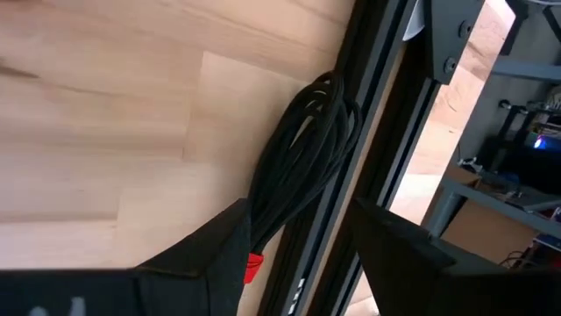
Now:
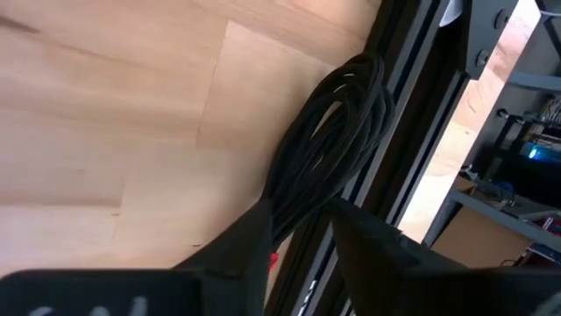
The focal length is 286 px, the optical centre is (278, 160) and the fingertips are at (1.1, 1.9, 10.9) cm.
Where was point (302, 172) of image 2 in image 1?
[284, 179]
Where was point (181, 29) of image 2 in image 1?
[161, 63]
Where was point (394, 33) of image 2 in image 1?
[360, 50]
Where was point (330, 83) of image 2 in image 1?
[301, 100]
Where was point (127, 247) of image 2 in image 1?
[125, 255]
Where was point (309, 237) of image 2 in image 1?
[295, 238]
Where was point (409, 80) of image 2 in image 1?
[378, 91]
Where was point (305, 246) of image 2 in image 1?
[292, 247]
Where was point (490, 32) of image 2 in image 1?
[455, 41]
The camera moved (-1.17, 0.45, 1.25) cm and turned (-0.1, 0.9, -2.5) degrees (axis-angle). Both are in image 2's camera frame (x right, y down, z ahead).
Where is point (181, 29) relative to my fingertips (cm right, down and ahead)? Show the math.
Match in image 1: (161, 63)
Lens distortion: small
With the camera's turn undone = (161, 63) rotated by (0.1, -0.9, 2.5) degrees = (160, 57)
Shift in y = 57 - 29 = 28 px
Pixels from centre = 57 - 160 = -103 px
Depth = (focal length * move down - pixels from centre * move ahead) / shift = (286 * 0.45 - (-103) * 1.25) / 28 = (128.7 - (-128.75)) / 28 = 257.45 / 28 = 9.2 cm
Right of the camera = (x - centre x) * depth / focal length = (181 - 278) * 9.2 / 286 = -3.1 cm
Down from the camera = (y - centre y) * depth / focal length = (29 - 160) * 9.2 / 286 = -4.2 cm
From the fingertips = (right, down, depth) - fingertips = (-3.1, -4.2, 9.2) - (1.1, 1.9, 10.9) = (-4.2, -6.1, -1.7) cm
Between the fingers? no
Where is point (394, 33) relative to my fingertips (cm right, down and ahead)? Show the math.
Match in image 1: (360, 50)
Lens distortion: small
With the camera's turn undone = (360, 50) rotated by (0.1, -0.9, 2.5) degrees = (360, 53)
Shift in x = 360 - 394 = -34 px
Pixels from centre = 360 - 278 = 82 px
Depth = (focal length * move right - pixels from centre * move ahead) / shift = (286 * (-1.17) - 82 * 1.25) / (-34) = (-334.62 - 102.5) / (-34) = -437.12 / (-34) = 12.9 cm
Right of the camera = (x - centre x) * depth / focal length = (394 - 278) * 12.9 / 286 = 5.2 cm
Down from the camera = (y - centre y) * depth / focal length = (33 - 160) * 12.9 / 286 = -5.7 cm
From the fingertips = (right, down, depth) - fingertips = (5.2, -5.7, 12.9) - (1.1, 1.9, 10.9) = (4.1, -7.6, 2.0) cm
Between the fingers? no
